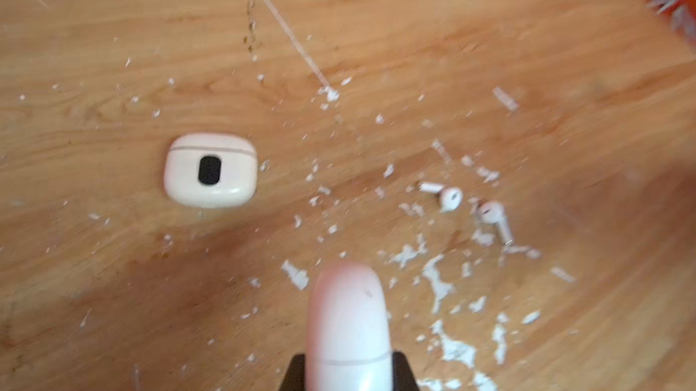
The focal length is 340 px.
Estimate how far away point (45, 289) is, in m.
0.178
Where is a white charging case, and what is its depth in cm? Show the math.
Position in the image: (211, 162)
Opposite edges: (164, 167), (257, 174)
Span in the image = sqrt((257 - 164)^2 + (174 - 167)^2) = 93 px
Real span: about 5.4 cm
Distance from the camera = focal length * real span / span in the image = 340 * 5.4 / 93 = 19.7 cm
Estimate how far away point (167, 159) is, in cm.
20.5
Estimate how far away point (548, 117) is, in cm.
33.4
